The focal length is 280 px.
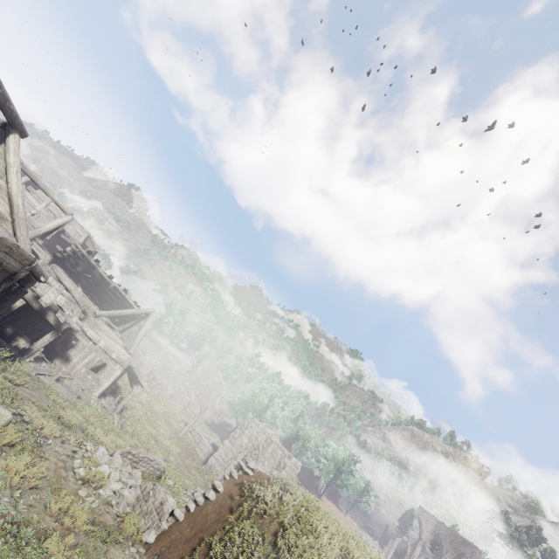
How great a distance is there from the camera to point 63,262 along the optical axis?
22625 mm

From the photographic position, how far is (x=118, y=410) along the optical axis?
1916 centimetres

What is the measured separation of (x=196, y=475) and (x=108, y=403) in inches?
329

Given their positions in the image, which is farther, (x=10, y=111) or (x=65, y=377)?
(x=65, y=377)

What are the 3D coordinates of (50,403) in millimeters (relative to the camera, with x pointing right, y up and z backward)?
(-9748, -5292, -11883)

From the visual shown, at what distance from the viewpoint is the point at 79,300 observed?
17.0 m

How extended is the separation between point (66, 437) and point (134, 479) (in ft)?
8.31

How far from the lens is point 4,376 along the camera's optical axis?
35.9ft

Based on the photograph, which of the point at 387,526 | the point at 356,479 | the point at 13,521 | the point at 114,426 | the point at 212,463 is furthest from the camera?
the point at 387,526

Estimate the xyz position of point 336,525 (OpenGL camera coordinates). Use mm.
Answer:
(1493, -6416, -7293)

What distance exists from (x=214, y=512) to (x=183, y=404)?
1622 inches

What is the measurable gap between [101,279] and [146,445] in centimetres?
1315

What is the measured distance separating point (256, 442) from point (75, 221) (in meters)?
30.1

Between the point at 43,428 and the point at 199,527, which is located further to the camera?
the point at 43,428

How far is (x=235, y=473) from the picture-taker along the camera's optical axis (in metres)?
7.95

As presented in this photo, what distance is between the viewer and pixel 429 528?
46031 mm

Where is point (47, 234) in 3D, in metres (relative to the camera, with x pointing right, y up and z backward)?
(-17.63, 3.42, -21.25)

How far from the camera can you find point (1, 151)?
10.3 metres

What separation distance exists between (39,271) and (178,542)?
34.1ft

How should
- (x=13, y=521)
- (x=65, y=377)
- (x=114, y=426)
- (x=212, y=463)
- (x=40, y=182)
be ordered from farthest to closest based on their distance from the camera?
(x=212, y=463) > (x=40, y=182) > (x=114, y=426) > (x=65, y=377) > (x=13, y=521)

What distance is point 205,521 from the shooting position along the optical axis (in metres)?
7.09

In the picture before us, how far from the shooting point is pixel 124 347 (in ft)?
67.1

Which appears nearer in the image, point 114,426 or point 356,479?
point 114,426
